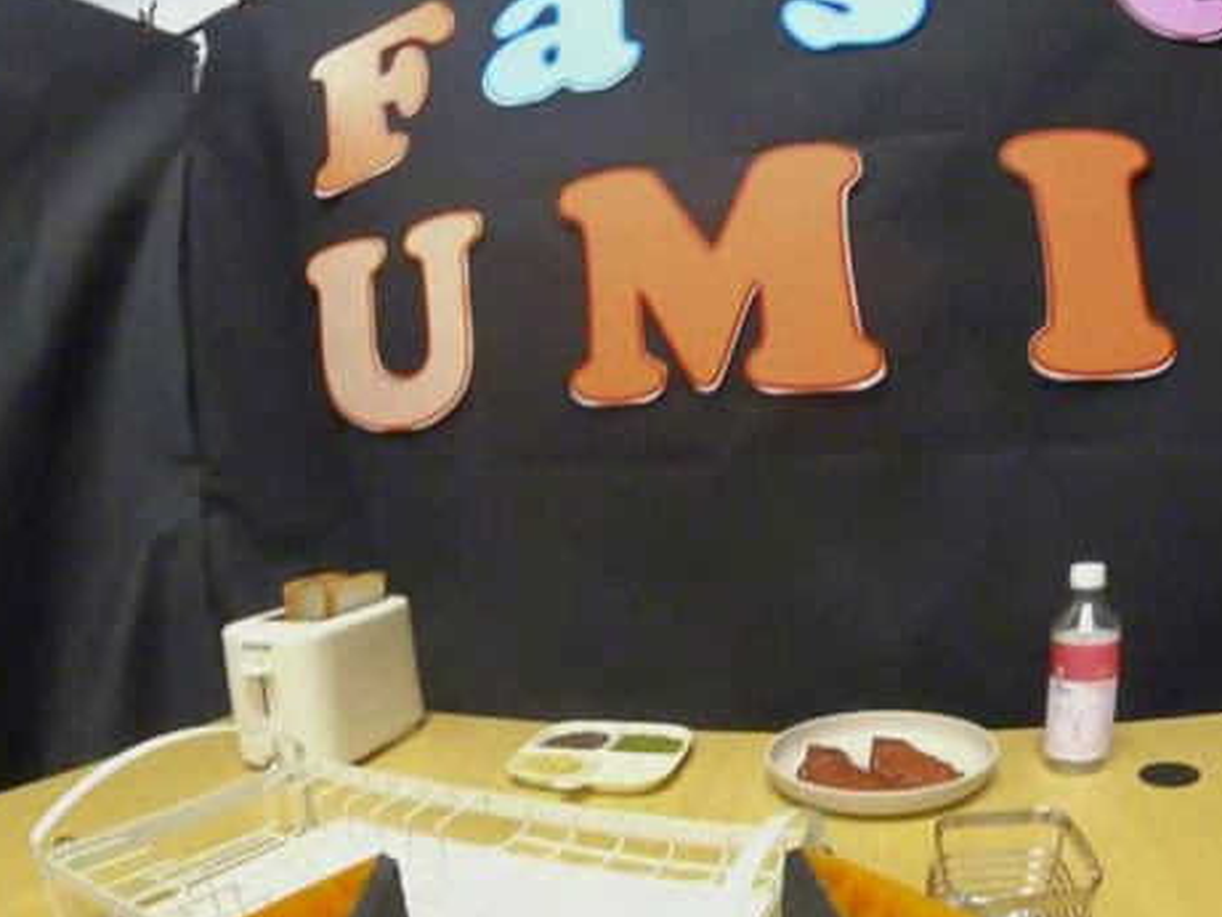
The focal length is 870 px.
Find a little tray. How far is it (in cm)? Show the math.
Position in the image: (599, 756)
Endpoints: (511, 757), (689, 757)
Size in pixels = 689 - 511 = 178 px
Actual size ≈ 15.5 cm
Distance from the camera = focal length · actual size / size in pixels = 870 · 15.5 / 178 = 75.8 cm
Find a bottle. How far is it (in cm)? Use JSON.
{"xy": [1082, 668], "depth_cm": 58.5}
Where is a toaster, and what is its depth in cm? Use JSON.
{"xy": [322, 676], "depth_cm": 72.2}
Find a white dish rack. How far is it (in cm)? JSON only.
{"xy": [482, 902], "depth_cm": 48.8}
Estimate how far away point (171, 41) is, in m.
1.245
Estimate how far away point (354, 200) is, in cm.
114.2
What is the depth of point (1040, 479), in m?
0.765
